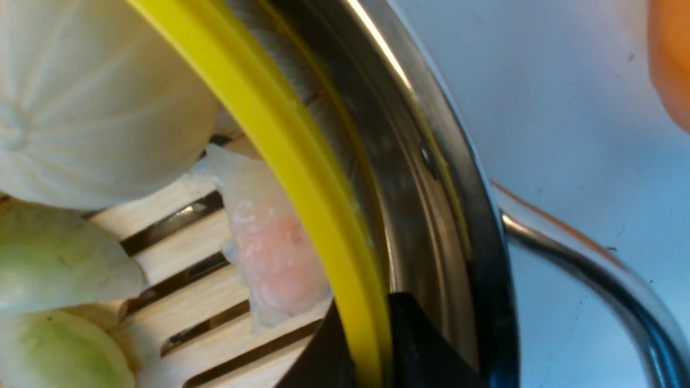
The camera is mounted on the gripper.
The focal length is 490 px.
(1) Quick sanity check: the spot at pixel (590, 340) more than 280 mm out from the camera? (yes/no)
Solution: No
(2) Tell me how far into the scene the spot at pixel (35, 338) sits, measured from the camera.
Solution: About 142 mm.
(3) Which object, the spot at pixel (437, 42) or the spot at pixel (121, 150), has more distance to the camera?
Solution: Looks like the spot at pixel (437, 42).
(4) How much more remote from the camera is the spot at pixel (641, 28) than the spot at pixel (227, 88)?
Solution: The spot at pixel (641, 28) is farther by 74 mm.
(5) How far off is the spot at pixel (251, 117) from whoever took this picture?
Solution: Somewhere near 67 mm.
